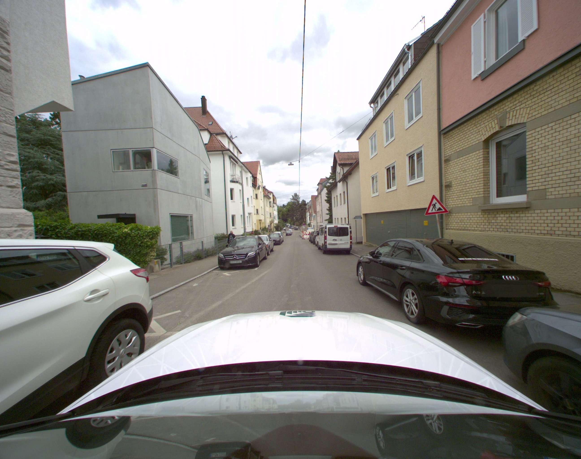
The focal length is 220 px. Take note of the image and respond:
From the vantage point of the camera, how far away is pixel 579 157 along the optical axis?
434 centimetres

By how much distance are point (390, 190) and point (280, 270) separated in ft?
27.6

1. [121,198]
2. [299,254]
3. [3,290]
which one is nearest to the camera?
[3,290]

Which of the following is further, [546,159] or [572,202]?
[546,159]

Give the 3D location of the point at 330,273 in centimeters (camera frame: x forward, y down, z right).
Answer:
(784, 163, 131)

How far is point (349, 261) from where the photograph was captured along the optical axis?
1116 centimetres

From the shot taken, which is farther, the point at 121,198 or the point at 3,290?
the point at 121,198

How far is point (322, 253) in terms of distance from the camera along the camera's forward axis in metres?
14.8

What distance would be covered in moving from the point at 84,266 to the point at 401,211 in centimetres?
1289

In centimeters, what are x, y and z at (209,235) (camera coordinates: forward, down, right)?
(1807, 63, -711)

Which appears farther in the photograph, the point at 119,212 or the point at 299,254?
the point at 299,254

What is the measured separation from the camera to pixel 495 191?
21.2 ft

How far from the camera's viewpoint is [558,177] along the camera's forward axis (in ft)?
15.4

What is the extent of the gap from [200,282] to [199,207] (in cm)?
990

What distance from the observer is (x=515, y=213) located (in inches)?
221

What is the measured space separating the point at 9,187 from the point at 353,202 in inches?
847

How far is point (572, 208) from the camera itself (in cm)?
449

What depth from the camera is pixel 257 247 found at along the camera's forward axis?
1048 cm

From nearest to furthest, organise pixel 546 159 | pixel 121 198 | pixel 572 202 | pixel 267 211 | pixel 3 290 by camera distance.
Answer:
pixel 3 290 < pixel 572 202 < pixel 546 159 < pixel 121 198 < pixel 267 211

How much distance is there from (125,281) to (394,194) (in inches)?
504

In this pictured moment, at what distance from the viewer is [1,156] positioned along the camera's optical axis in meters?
4.27

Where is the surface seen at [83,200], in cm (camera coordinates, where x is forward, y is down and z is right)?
(1111, -139, -1076)

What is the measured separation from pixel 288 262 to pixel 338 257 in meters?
3.47
